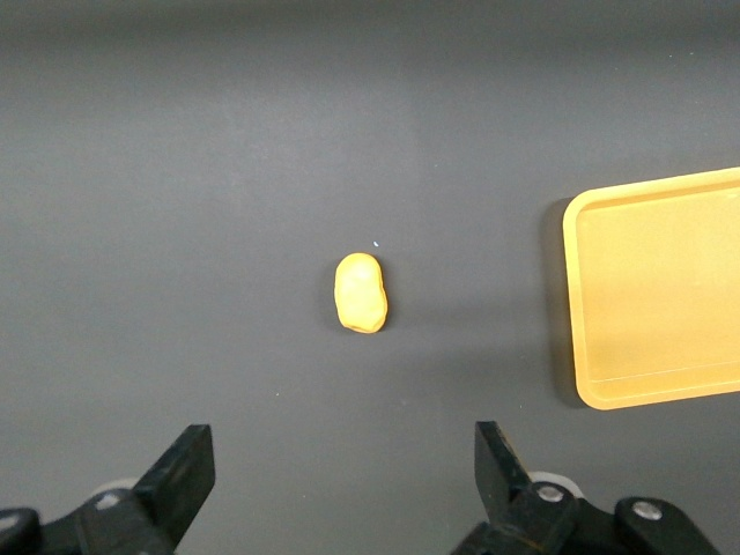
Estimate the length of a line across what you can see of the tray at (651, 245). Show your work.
Physical span ≈ 26.5 cm
Edges: (650, 182), (668, 400)
Span in the image = √((668 - 650)² + (400 - 182)²) = 219 px
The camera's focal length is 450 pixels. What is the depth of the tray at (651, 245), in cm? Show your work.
Distance from the camera = focal length · physical span / span in the image = 450 · 26.5 / 219 = 54.5 cm
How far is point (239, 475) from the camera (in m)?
0.584
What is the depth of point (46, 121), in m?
0.517
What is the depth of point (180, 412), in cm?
57.1
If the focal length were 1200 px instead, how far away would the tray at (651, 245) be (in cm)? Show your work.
Distance from the camera = focal length · physical span / span in the image = 1200 · 26.5 / 219 = 145.2 cm
